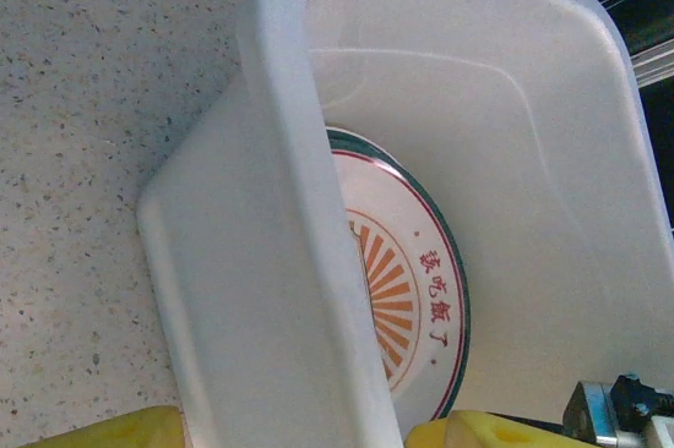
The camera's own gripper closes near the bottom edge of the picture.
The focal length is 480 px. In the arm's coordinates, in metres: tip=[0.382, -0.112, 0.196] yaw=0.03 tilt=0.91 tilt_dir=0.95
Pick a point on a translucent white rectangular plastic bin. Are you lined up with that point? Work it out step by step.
Translucent white rectangular plastic bin: pixel (487, 74)
Going straight down, the gripper lands at: (90, 388)
Offset right in the picture ~ 0.152 m
Offset up in the picture ~ 0.165 m
Picture right, in the arm's axes = (cos(yaw), sin(yaw)) = (cos(0.03), sin(0.03)) = (1.000, 0.030)
Picture up, in the arm's axes = (-sin(yaw), cos(yaw)) = (-0.030, 1.000)
Move = offset right * picture right + offset up * picture up = 0.152 * (1.000, 0.030) + 0.165 * (-0.030, 1.000) = (0.147, 0.170) m
Target = tip + move = (0.382, -0.112) + (0.147, 0.170) = (0.529, 0.058) m
Distance to move = sqrt(0.147**2 + 0.170**2) = 0.225 m
Lined up (within 0.02 m)? 0.225 >= 0.02, so no
